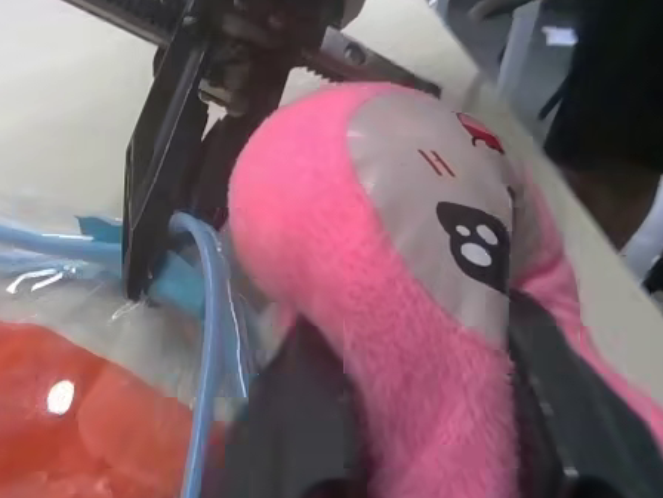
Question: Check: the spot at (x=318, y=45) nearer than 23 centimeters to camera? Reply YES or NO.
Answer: YES.

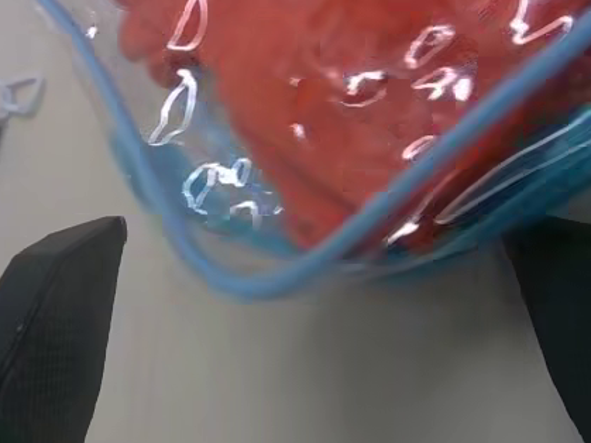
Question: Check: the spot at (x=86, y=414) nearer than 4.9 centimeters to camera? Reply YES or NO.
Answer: NO.

